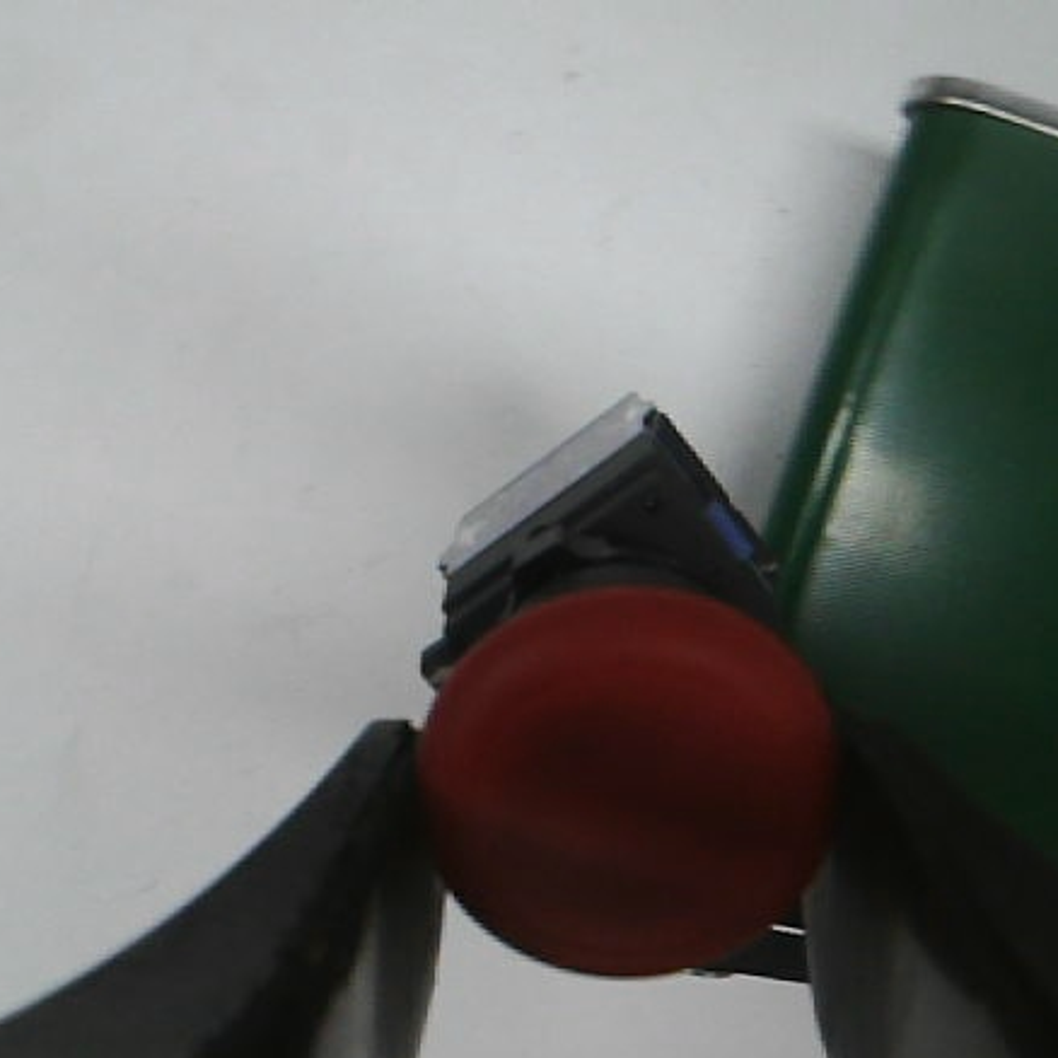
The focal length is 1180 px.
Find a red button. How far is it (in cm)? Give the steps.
Position in the image: (631, 750)
Endpoints: (421, 781), (834, 781)
Size in the image = 834 - 421 = 413 px
Physical size ~ 3.8 cm
Depth = focal length * physical size / size in the image = 1180 * 3.8 / 413 = 10.9 cm
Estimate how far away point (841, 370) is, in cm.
23.5
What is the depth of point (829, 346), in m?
0.24
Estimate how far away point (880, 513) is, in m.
0.23
